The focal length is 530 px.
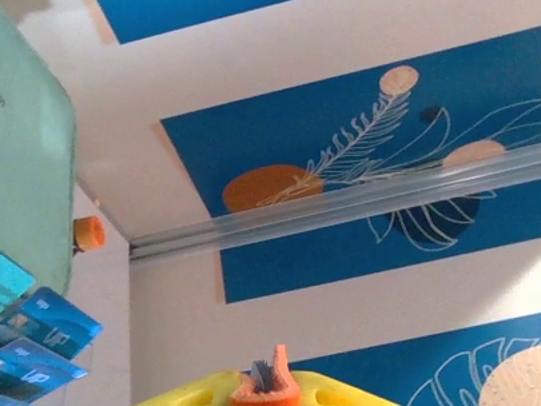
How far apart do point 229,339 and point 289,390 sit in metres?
0.75

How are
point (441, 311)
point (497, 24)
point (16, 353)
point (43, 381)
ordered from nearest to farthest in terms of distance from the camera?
point (16, 353) → point (43, 381) → point (497, 24) → point (441, 311)

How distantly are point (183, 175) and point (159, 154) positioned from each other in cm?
6.1

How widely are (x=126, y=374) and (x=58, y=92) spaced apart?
0.40m

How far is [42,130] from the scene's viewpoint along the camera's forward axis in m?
0.42

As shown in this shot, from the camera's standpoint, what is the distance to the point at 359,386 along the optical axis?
0.74 meters

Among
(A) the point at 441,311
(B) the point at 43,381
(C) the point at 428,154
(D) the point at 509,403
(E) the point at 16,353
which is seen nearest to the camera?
(E) the point at 16,353

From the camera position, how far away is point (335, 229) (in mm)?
869

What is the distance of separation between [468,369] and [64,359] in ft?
1.87

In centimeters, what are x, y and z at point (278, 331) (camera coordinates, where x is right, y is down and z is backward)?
(1.2, 19.5, -79.6)

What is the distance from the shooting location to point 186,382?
0.77 metres

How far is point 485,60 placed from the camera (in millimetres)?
678

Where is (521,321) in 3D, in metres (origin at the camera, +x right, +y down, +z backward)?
(0.356, 0.168, -0.748)

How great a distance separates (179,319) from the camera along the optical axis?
827 millimetres

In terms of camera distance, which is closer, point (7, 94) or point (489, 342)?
point (7, 94)

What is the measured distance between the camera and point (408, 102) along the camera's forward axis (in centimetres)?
71.9

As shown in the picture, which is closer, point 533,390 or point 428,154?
point 533,390

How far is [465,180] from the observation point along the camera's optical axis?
0.87 meters

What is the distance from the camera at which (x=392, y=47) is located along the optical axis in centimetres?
63.2

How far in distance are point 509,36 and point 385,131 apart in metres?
0.20

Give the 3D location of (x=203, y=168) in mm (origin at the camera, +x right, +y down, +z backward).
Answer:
(-97, -49, -761)

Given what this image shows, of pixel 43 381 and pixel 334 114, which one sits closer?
pixel 43 381

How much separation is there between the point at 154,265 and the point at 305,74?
429 millimetres
